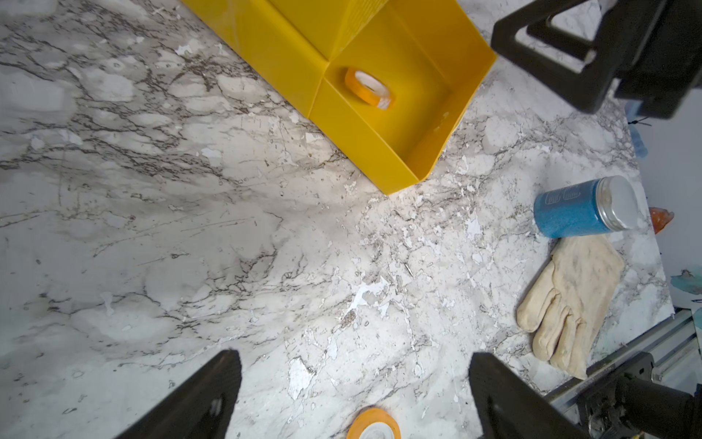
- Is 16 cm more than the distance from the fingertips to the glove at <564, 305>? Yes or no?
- No
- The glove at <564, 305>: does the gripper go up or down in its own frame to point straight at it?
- Down
